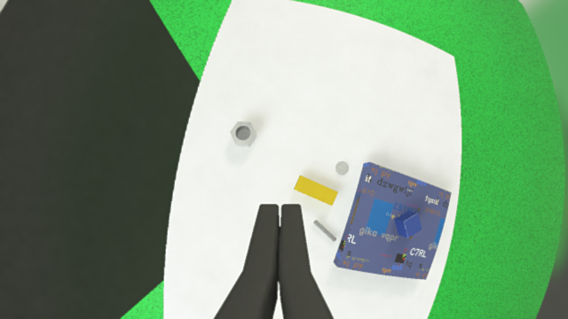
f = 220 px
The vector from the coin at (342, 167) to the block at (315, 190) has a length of seven centimetres.
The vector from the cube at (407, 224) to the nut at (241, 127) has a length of thirty-two centimetres.
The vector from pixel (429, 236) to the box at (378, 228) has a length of twelve centimetres.
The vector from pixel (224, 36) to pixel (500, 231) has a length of two hundred forty-six centimetres.
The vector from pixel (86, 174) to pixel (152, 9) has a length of forty-eight centimetres.
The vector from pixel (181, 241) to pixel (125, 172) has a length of thirty-seven centimetres.
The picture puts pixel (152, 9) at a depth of forty-six centimetres.
